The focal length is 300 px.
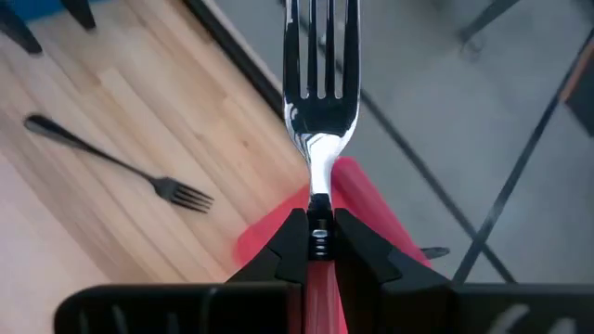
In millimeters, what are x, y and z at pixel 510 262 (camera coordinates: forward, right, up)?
(1736, 1261, -544)

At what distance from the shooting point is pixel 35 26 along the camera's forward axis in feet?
1.112

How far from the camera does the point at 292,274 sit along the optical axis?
6.2cm

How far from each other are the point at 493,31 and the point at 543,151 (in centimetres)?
104.4

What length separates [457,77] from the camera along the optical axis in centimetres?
204.9

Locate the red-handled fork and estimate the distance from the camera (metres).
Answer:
[320,115], 0.110 metres

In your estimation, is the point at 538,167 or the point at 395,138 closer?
the point at 395,138

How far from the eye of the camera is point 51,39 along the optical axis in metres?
0.341

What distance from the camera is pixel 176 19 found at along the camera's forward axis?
412mm

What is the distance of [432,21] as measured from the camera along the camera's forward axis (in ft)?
6.973

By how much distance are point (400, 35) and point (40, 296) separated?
2.146 m

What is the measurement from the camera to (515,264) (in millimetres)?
1745

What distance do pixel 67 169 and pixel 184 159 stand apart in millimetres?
117

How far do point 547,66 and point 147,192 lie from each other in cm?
342.0

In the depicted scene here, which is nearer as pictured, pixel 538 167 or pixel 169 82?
pixel 169 82

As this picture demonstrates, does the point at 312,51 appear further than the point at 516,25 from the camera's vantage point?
No

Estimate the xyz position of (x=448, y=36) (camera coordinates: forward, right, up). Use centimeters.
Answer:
(215.4, 111.3, 95.5)

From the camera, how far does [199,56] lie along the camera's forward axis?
40.9 centimetres
